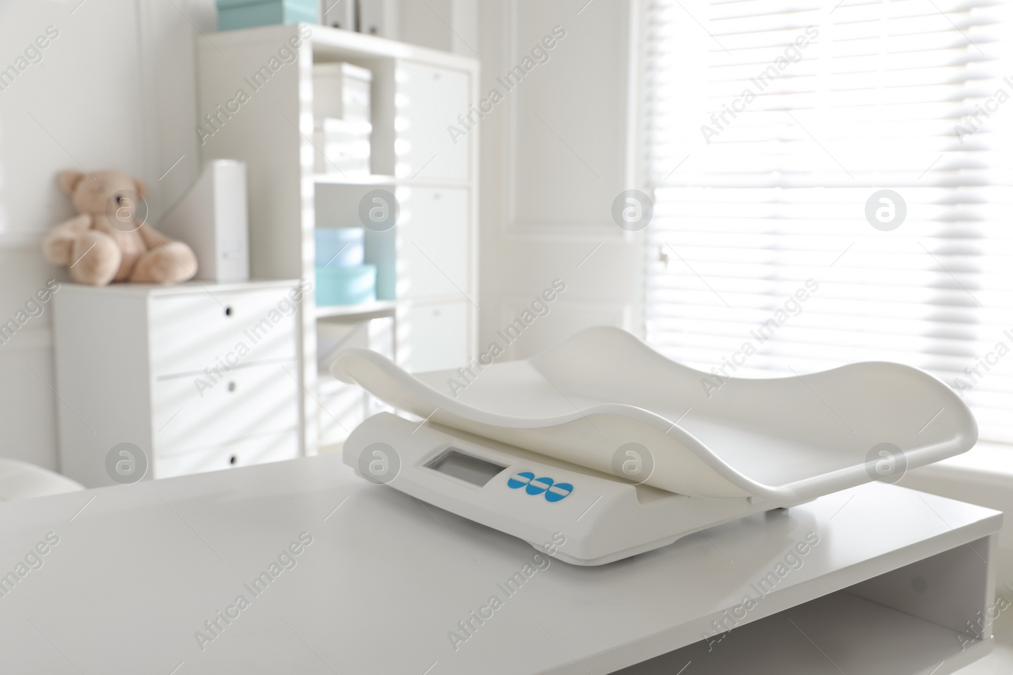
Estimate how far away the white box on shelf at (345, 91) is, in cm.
260.9
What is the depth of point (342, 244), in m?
2.674
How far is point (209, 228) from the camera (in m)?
2.422
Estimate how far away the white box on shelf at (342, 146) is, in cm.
262.1
